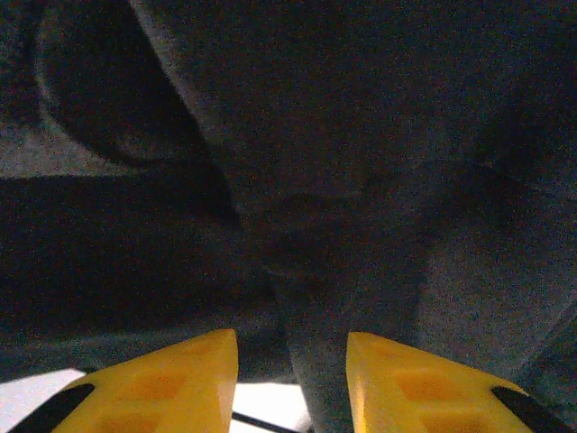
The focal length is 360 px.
1. From the viewpoint of this shot, is the spot at x=151, y=343 under 5.6 centimeters away?
no
2. Which would the camera see as farther away: the spot at x=531, y=287 or the spot at x=187, y=300?
the spot at x=531, y=287
3. So how far away from us is the spot at x=261, y=390 in this picture?
13.8 centimeters
